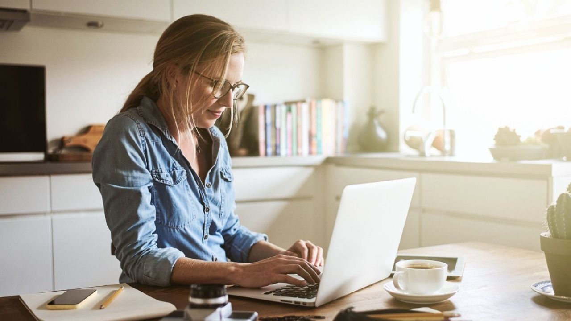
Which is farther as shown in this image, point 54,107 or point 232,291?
point 54,107

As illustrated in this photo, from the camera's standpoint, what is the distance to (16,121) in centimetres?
287

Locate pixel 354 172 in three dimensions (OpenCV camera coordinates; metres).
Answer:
(0.40, 0.07, 3.23)

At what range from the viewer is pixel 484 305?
3.23 feet

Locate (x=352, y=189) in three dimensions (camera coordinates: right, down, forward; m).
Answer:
(0.11, 0.05, 0.95)

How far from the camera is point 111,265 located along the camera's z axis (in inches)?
108

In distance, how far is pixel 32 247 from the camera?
8.39 feet

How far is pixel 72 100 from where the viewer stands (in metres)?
3.07

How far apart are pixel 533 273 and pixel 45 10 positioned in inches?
93.4

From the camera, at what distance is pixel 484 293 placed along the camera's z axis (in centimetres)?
107

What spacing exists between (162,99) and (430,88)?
2227 millimetres

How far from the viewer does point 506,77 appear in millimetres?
3236

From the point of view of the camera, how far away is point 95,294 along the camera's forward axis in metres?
1.02

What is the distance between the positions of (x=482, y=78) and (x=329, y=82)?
3.28ft

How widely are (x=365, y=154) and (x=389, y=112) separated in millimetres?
384

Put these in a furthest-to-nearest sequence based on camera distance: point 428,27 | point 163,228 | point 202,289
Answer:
point 428,27, point 163,228, point 202,289

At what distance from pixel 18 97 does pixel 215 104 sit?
1867 millimetres

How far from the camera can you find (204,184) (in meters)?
1.49

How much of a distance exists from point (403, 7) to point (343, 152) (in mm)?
992

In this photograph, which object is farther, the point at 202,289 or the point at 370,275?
the point at 370,275

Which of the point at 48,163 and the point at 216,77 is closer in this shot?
the point at 216,77

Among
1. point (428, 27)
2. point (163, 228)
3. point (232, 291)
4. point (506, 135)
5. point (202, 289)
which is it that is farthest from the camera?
point (428, 27)

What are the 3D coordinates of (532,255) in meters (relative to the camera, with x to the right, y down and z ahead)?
(0.64, 0.24, 1.45)
